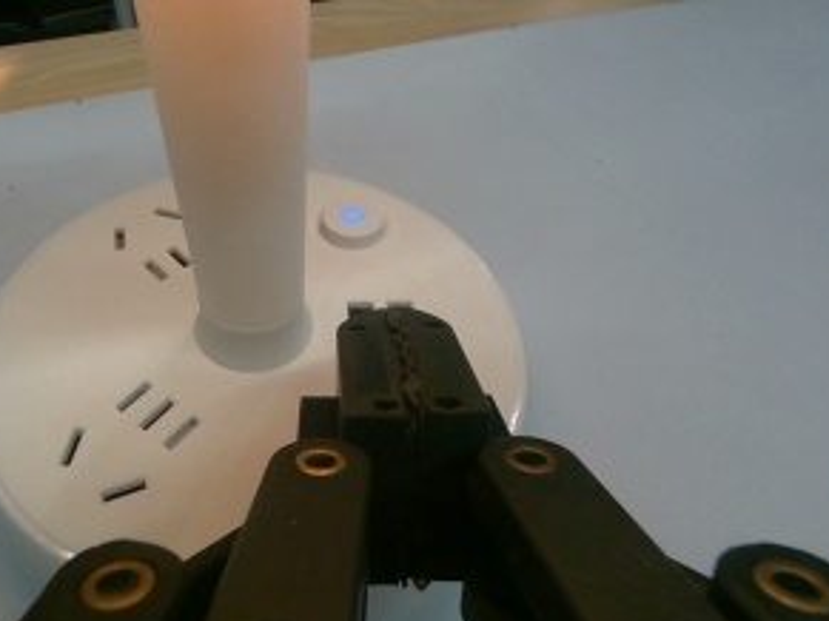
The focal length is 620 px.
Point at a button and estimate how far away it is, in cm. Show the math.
Pixel: (354, 223)
Endpoints: (320, 223), (386, 223)
Size in pixels = 386 - 320 = 66 px
True size ≈ 1.6 cm
Depth = focal length * true size / size in pixels = 620 * 1.6 / 66 = 15.0 cm
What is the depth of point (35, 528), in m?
0.103
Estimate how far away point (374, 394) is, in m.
0.083
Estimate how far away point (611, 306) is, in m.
0.179
